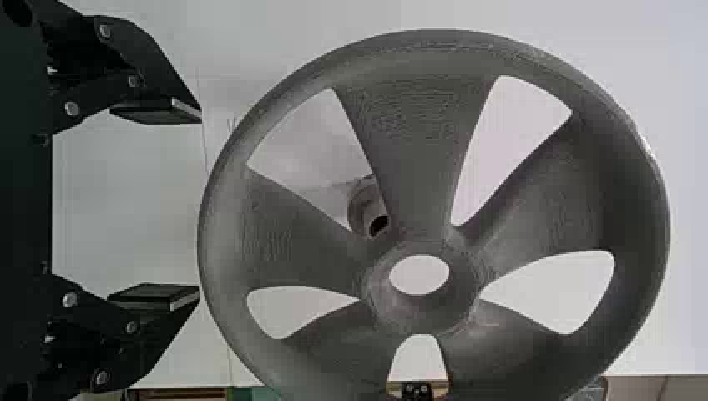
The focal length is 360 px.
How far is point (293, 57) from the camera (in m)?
0.39
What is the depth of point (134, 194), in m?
0.43
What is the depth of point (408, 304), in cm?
25.5
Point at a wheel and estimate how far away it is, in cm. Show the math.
Pixel: (578, 201)
Edge pixels: (201, 215), (667, 215)
Size in the image = 667 − 201 = 466 px
Actual size ≈ 27.0 cm
Depth = focal length × actual size ÷ size in the image = 360 × 27.0 ÷ 466 = 20.9 cm
